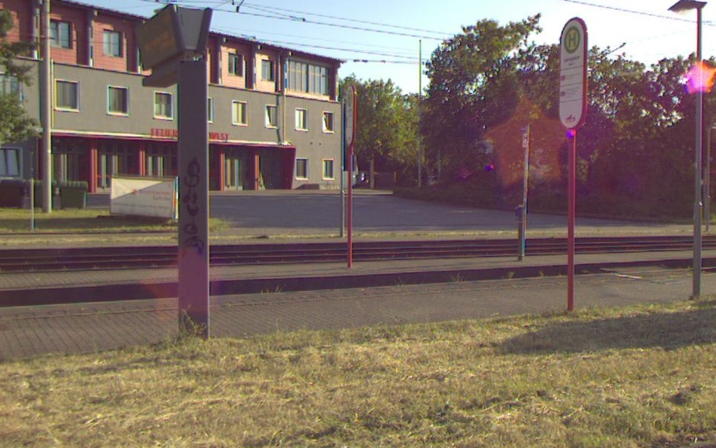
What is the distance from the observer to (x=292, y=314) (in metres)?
9.91

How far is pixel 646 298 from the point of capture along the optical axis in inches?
429

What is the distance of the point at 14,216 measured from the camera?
1307 inches

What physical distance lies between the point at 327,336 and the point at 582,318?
122 inches

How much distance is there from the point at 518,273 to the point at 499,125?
41.5m

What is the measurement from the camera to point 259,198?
4860 cm

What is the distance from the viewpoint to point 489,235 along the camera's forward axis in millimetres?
25915

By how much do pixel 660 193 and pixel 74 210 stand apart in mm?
38243

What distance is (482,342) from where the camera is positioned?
8046 millimetres

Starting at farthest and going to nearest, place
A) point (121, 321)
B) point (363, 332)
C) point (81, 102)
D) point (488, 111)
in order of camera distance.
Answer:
1. point (488, 111)
2. point (81, 102)
3. point (121, 321)
4. point (363, 332)

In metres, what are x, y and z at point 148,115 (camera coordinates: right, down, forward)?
(-15.04, -7.51, 57.36)

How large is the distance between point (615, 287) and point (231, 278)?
21.2ft

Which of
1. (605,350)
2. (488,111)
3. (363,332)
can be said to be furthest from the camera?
(488,111)

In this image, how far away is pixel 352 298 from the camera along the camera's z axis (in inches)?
433

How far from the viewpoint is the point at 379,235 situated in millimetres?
23976

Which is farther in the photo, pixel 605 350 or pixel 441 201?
pixel 441 201

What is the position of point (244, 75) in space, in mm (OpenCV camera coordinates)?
(-9403, -11941, 65977)

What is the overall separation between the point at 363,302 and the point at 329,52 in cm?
6547

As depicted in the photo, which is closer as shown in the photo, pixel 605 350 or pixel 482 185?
pixel 605 350

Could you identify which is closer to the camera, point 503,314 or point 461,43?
point 503,314

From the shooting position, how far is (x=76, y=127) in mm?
52417

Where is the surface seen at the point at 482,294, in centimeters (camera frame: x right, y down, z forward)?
(184, 100, 1156)

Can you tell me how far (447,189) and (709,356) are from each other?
50.6 metres
